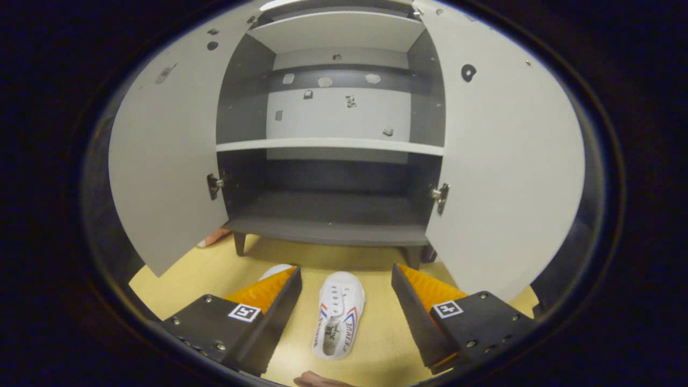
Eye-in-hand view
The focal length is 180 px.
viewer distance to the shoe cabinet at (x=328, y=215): 41.3 cm
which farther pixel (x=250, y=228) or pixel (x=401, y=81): Pixel (x=401, y=81)
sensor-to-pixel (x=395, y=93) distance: 48.0 cm
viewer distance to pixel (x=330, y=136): 55.3 cm
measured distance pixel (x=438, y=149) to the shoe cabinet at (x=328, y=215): 29.7 cm
